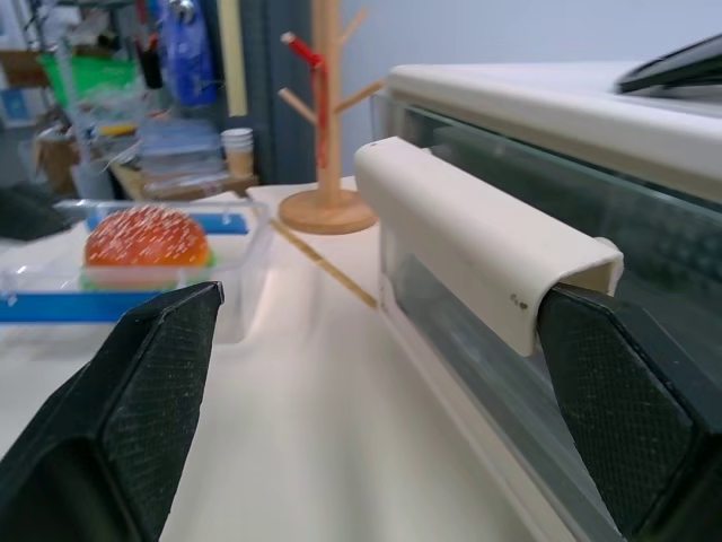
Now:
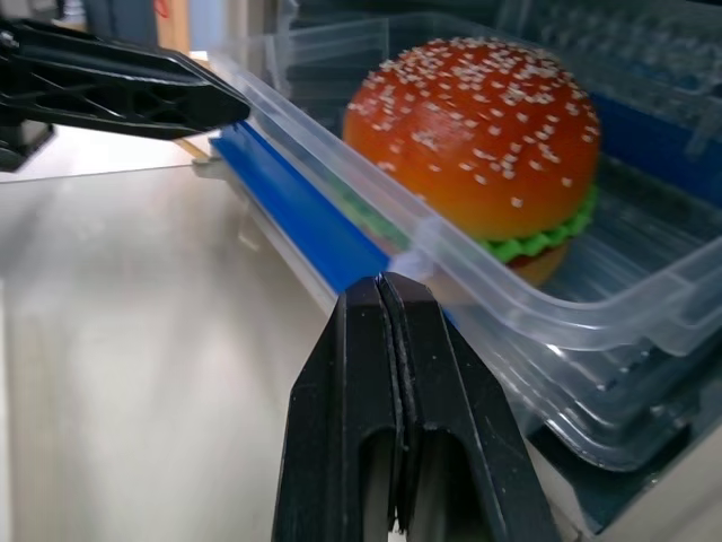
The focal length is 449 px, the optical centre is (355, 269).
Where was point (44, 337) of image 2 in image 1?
[243, 431]
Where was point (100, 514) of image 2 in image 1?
out of view
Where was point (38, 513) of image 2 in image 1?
out of view
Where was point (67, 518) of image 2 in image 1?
out of view
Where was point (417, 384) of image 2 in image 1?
on the gripper
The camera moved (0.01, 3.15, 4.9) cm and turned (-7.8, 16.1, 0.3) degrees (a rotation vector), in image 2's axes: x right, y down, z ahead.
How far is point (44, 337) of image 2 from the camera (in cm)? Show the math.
Match in image 1: (243, 431)
Lens distortion: small
Corrected for the turn = (243, 431) rotated by (7.8, -16.1, -0.3) degrees = (104, 380)
Shift in x = 104 − 44 = 60 px
Pixels from centre = 104 − 355 = -251 px
Depth = (focal length × move right − pixels from centre × move ahead) / shift = (449 × 0.01 − (-251) × 4.9) / 60 = (4.49 − (-1229.9)) / 60 = 1234.39 / 60 = 20.6 cm
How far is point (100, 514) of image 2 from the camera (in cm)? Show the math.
Match in image 1: out of view, so can't triangulate
Estimated depth ≈ 14.2 cm
